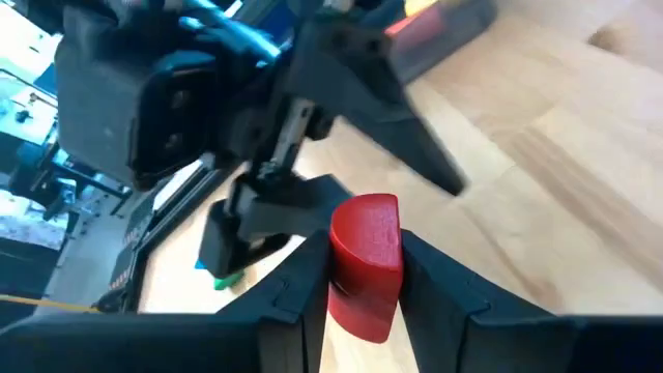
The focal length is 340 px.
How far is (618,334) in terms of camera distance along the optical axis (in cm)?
3.4

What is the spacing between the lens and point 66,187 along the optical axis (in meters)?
3.859

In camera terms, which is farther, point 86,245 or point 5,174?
point 86,245

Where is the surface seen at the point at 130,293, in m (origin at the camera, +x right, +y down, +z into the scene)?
(-0.336, 0.171, 0.548)

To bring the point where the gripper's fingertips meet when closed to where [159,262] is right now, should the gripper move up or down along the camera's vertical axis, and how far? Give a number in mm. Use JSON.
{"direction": "down", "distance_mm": 106}

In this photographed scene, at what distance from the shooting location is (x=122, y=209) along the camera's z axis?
12.338 feet

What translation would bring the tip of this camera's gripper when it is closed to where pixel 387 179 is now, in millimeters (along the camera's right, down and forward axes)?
(40, -29, 201)

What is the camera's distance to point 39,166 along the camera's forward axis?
3.579 meters

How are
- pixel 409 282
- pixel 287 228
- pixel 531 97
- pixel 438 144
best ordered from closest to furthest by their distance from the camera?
pixel 409 282, pixel 438 144, pixel 287 228, pixel 531 97

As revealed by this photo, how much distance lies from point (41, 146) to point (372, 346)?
15.129 feet

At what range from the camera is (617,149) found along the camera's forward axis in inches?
7.72

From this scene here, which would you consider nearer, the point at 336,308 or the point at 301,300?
the point at 301,300

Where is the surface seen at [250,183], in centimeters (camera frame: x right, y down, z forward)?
(-4.1, -0.3, 16.5)

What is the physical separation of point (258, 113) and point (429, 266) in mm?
105

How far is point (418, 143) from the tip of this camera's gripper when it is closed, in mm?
43

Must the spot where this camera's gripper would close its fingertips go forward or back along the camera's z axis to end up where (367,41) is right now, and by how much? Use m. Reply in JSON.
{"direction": "forward", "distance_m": 0.024}

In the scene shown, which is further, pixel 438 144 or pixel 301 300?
pixel 438 144

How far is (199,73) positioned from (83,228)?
5.142m

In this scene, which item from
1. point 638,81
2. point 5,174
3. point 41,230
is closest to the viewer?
point 638,81

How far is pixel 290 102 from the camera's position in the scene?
152 mm

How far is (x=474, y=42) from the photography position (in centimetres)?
32.2

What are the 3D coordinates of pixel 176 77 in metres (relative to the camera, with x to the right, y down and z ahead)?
(-0.057, -0.041, 0.121)

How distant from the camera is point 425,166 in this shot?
12.3cm

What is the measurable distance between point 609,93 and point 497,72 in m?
0.090

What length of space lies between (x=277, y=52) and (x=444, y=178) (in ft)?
0.316

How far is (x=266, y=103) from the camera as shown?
5.95 inches

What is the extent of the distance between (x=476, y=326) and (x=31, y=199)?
4901 millimetres
